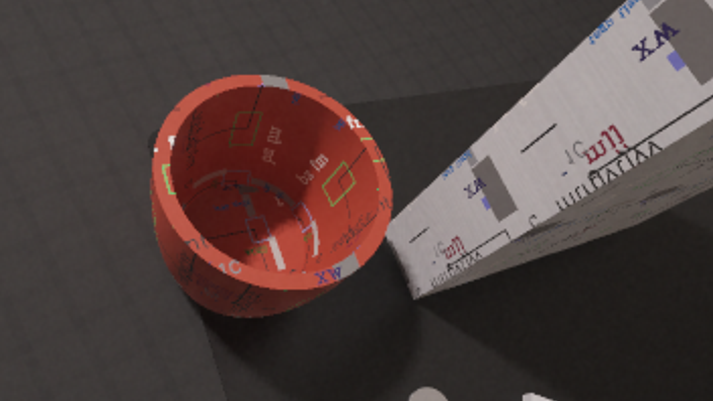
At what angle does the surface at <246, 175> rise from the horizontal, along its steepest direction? Around 75°.
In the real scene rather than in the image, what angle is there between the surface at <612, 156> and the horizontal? Around 90°.
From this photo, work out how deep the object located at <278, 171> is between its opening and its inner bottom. Around 2.2 in.
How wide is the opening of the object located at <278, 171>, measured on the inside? Around 2.6 in.
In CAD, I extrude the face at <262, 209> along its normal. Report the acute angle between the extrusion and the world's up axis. Around 0°.
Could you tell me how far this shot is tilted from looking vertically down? Around 37°.
